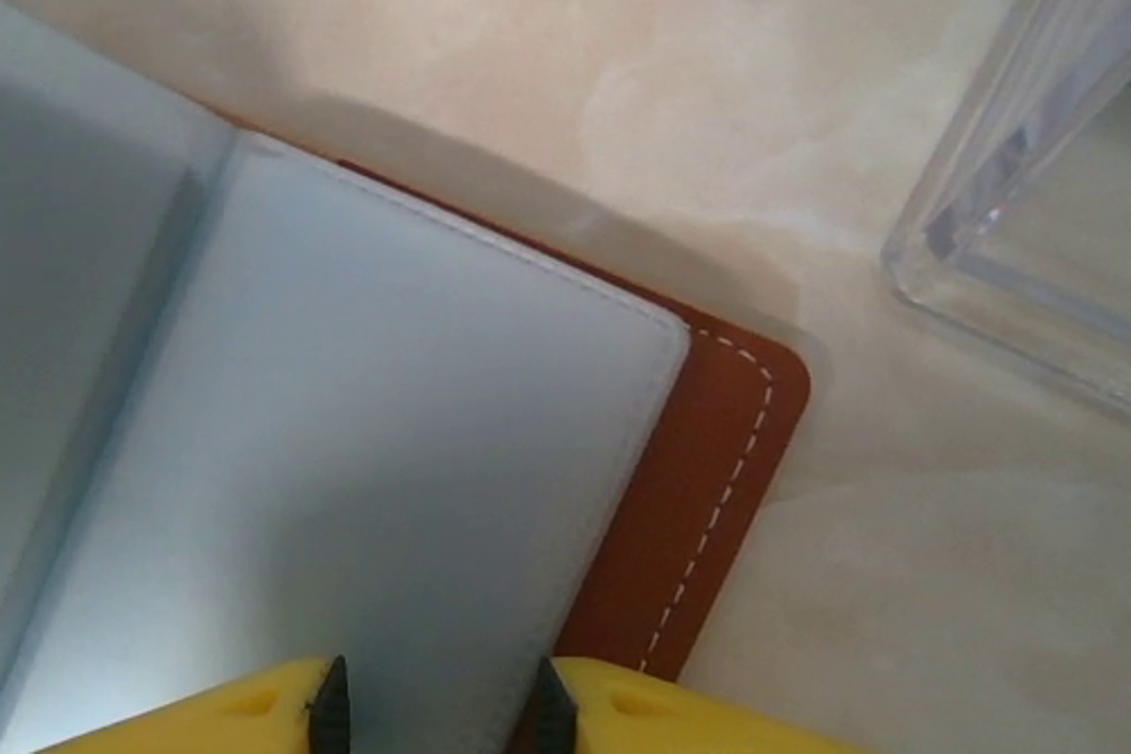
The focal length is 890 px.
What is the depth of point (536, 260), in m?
0.093
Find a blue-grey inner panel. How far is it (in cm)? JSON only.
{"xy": [373, 470], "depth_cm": 9.5}
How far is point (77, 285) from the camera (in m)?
0.100
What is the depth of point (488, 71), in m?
0.106
